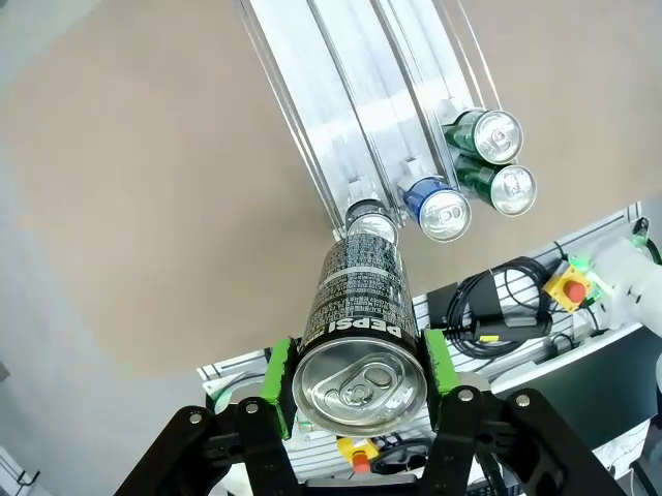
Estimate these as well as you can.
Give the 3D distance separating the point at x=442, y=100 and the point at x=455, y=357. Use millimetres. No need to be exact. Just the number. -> 527
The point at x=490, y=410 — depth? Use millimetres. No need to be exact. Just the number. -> 96
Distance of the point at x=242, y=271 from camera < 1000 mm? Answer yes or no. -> yes
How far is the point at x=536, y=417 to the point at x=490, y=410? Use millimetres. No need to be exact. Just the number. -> 14
